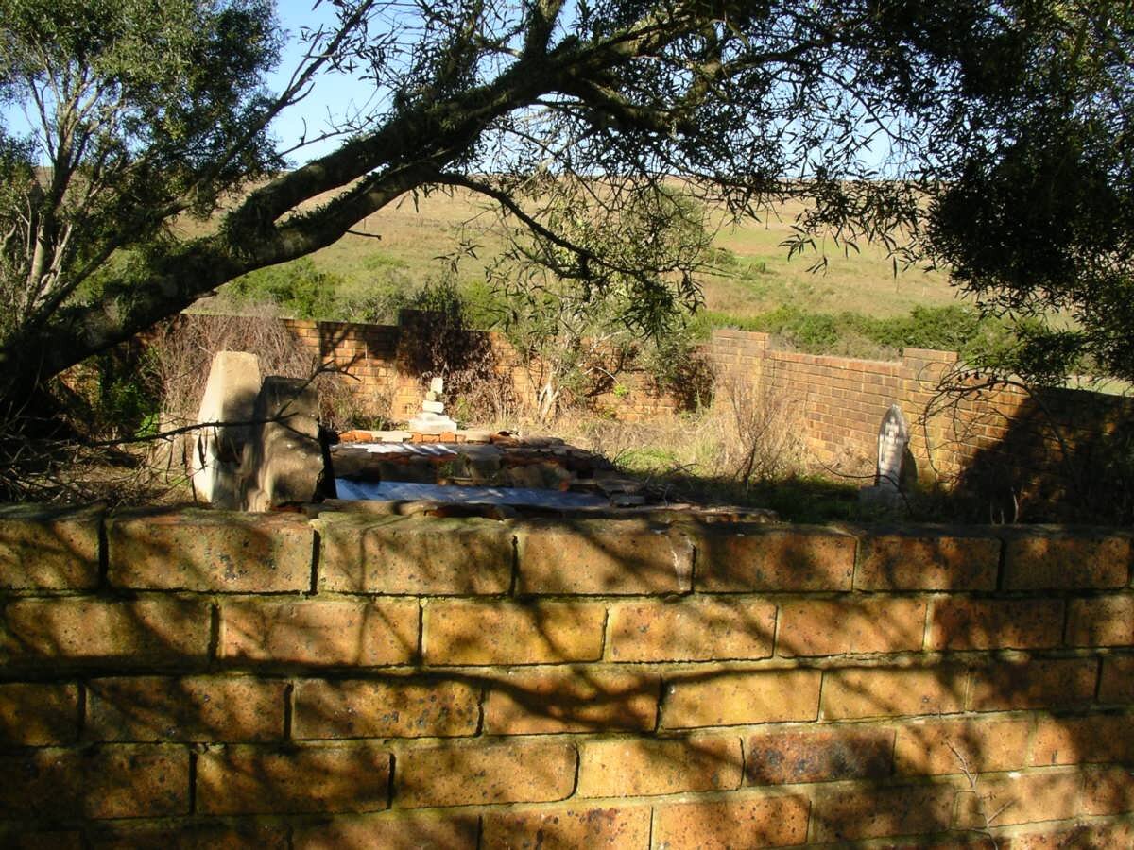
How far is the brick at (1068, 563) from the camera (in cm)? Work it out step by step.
Opposite edges: (1004, 559), (1133, 559)
True size ≈ 18.8 cm
Size in pixels = 1133 - 1004 = 129 px
Focal length ≈ 1210 px
Depth = focal length · true size / size in pixels = 1210 · 18.8 / 129 = 176.3 cm
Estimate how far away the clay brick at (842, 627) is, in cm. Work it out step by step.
Opposite edges: (776, 630), (924, 621)
True size ≈ 20.3 cm
Size in pixels = √((924 - 776)² + (630 - 621)²) = 148 px
Depth = focal length · true size / size in pixels = 1210 · 20.3 / 148 = 166.0 cm
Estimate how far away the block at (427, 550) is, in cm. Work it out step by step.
Opposite edges: (319, 555), (513, 555)
True size ≈ 23.5 cm
Size in pixels = 513 - 319 = 194 px
Depth = focal length · true size / size in pixels = 1210 · 23.5 / 194 = 146.6 cm
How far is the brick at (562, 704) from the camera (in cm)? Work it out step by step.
Opposite edges: (484, 700), (659, 700)
True size ≈ 22.4 cm
Size in pixels = 659 - 484 = 175 px
Depth = focal length · true size / size in pixels = 1210 · 22.4 / 175 = 154.9 cm
